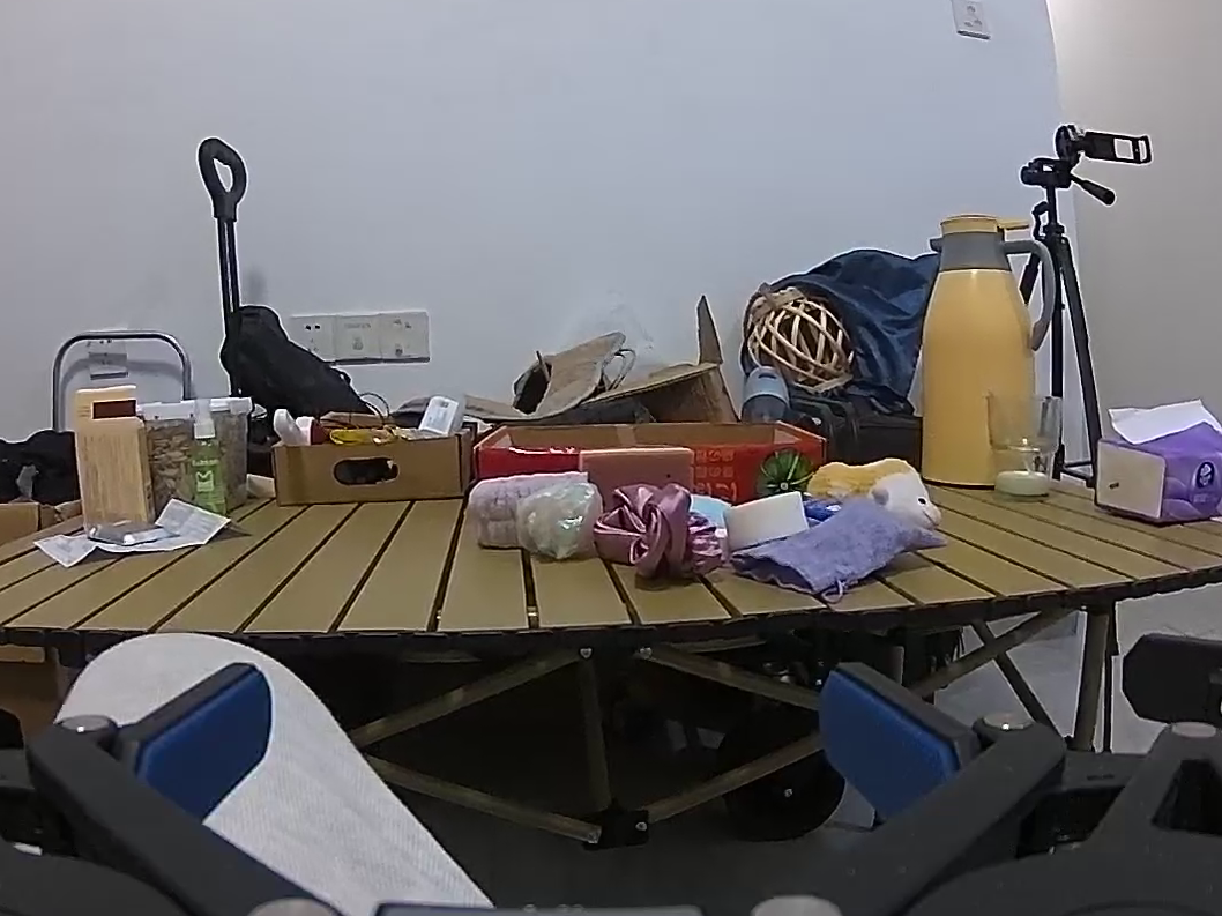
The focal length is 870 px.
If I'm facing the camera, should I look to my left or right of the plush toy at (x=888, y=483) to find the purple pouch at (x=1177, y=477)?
Left
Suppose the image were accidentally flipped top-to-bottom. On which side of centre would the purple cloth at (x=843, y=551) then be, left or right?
Right
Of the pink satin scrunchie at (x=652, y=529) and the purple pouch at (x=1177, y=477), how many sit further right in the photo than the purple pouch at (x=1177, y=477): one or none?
None
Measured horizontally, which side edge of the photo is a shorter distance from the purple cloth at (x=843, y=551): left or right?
Right
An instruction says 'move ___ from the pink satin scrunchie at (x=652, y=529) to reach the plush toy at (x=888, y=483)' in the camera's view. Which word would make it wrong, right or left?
Left
